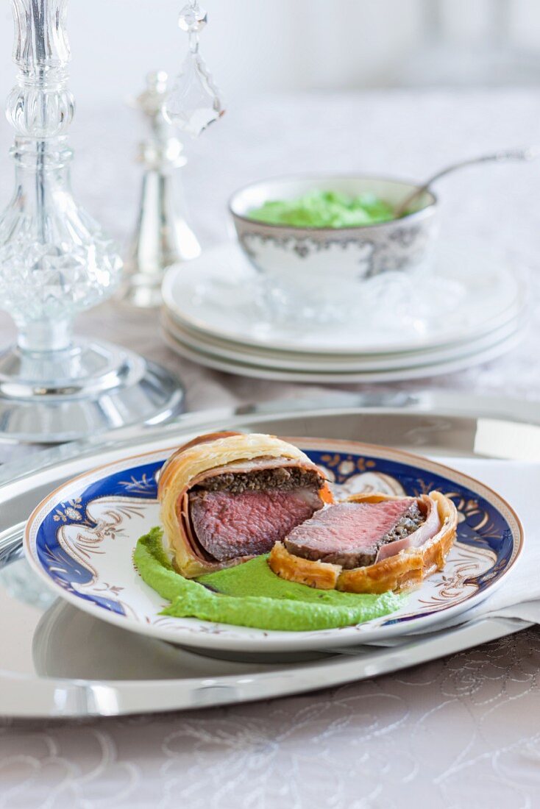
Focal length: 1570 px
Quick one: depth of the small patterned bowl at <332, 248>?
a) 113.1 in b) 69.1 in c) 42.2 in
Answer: c)
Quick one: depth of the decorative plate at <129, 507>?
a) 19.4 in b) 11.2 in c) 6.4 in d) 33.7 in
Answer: d)
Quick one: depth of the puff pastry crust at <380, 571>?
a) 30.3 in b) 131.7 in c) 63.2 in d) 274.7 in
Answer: a)
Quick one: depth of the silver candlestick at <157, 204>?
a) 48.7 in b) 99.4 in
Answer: a)
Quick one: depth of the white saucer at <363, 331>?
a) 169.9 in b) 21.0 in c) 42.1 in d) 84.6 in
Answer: c)
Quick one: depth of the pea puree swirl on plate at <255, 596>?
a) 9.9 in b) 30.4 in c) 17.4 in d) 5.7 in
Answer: b)
